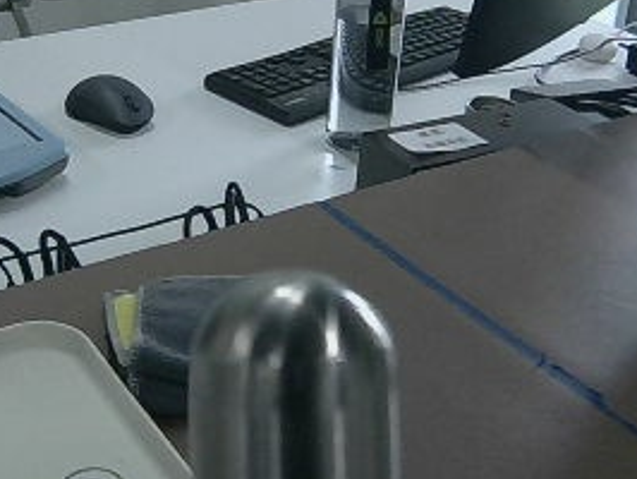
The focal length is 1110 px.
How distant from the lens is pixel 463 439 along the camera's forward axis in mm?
606

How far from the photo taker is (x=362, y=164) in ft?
3.395

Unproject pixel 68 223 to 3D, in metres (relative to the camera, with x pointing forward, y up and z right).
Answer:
(0.974, 0.013, -0.222)

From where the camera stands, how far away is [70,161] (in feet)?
3.554

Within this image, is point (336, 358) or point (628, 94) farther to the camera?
point (628, 94)

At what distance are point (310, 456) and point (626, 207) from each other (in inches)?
31.24

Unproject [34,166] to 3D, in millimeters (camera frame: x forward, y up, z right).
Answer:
(1015, 67, -263)

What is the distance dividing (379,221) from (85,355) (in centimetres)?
26.5

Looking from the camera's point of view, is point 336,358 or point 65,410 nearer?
point 336,358

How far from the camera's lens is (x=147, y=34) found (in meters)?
1.417

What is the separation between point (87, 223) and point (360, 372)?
2.931 feet

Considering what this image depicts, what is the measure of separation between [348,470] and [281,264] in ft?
2.103

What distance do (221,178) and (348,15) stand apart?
202 millimetres

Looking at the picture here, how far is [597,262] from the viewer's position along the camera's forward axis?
78.3cm

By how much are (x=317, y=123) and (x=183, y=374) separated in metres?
0.646

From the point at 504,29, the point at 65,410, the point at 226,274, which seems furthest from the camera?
the point at 504,29

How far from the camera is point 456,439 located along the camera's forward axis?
1.987ft

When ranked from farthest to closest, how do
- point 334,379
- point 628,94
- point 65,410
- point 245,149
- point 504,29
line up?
point 628,94 > point 245,149 > point 504,29 > point 65,410 > point 334,379

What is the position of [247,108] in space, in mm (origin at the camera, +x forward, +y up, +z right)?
(1229, 145, -78)

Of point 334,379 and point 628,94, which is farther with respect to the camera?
point 628,94

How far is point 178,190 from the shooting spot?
104.3 cm

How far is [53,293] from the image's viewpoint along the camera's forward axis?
0.692 metres

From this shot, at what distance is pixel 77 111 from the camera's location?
1.173 meters
